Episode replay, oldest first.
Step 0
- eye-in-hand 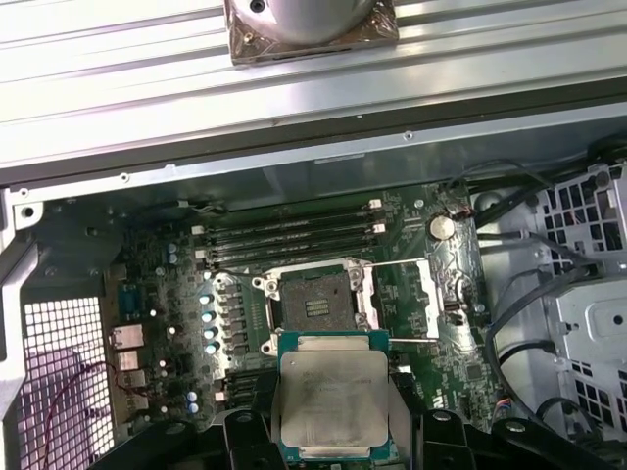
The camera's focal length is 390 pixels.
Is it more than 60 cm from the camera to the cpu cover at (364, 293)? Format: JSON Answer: {"answer": false}
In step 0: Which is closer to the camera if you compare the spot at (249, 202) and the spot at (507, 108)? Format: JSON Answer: {"answer": "spot at (507, 108)"}
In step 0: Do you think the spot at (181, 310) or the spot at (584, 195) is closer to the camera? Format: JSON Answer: {"answer": "spot at (584, 195)"}
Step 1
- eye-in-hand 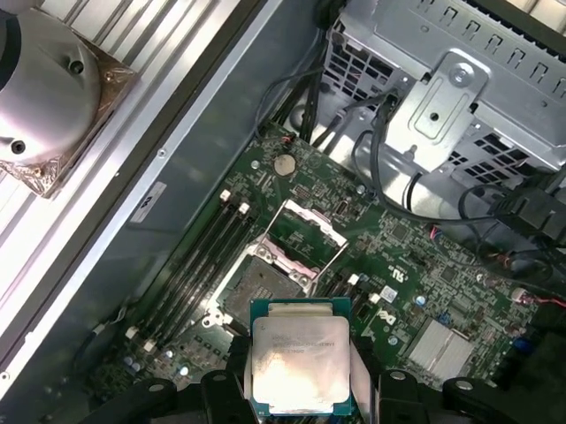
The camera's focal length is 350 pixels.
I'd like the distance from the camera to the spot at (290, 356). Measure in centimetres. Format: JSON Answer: {"answer_cm": 15.5}
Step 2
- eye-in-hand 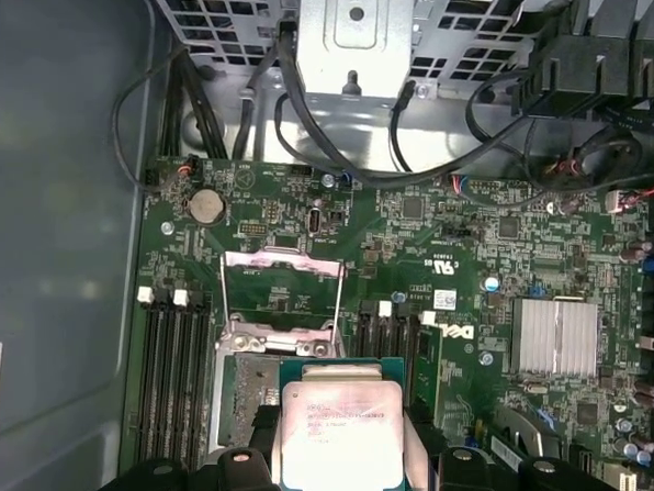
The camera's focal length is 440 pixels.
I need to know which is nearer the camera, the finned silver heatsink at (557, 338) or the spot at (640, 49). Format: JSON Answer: {"answer": "spot at (640, 49)"}
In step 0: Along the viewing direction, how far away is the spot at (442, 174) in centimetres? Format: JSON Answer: {"answer_cm": 31.5}
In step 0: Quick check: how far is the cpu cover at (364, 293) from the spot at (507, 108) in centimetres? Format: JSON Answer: {"answer_cm": 17.8}
